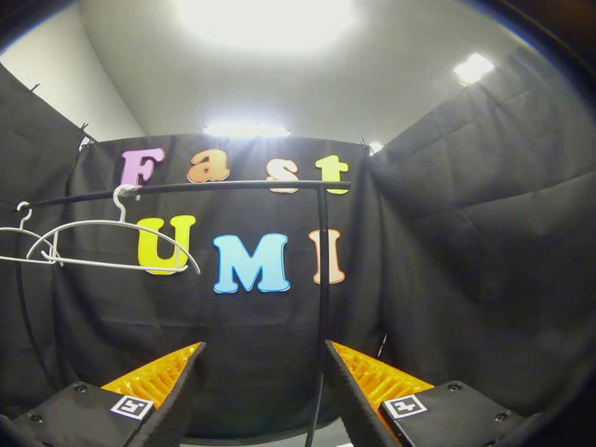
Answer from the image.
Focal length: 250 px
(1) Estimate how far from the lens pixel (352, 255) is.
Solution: 1.12 m.
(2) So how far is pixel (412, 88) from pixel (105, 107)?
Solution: 3.31 m.
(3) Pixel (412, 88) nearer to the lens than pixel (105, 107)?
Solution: No.
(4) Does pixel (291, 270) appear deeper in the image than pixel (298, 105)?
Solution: No.
